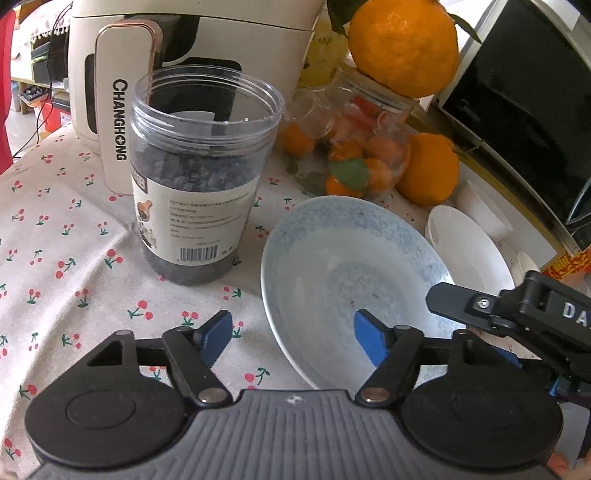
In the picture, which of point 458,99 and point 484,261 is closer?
point 458,99

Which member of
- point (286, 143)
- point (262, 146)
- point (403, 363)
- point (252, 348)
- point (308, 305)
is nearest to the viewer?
point (403, 363)

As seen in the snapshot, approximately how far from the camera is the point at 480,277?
0.302 meters

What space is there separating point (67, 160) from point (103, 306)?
163mm

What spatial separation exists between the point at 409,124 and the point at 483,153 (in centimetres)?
16.9

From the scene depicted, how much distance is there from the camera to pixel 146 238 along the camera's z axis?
5.50 inches

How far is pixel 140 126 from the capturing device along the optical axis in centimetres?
8.9

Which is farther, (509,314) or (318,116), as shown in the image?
(318,116)

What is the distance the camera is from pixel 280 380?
0.152 m

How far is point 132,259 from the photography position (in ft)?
0.530

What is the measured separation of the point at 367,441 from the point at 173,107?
159mm

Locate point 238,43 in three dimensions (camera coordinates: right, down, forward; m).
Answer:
(-0.036, -0.138, 0.143)

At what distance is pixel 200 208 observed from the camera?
115 mm

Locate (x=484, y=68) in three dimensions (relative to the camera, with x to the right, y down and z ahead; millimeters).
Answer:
(239, -226, 219)

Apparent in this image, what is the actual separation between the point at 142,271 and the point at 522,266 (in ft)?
1.629

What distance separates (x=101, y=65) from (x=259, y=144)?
9.7cm

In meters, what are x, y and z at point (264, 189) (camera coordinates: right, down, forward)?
(-0.026, -0.054, 0.241)

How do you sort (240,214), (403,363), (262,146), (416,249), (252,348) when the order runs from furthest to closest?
(416,249)
(252,348)
(240,214)
(262,146)
(403,363)

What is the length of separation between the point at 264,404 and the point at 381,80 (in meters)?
0.216

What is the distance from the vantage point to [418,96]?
0.180 meters

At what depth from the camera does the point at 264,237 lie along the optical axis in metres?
0.213

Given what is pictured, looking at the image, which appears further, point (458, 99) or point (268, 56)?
point (458, 99)

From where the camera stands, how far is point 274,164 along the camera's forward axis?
0.884ft
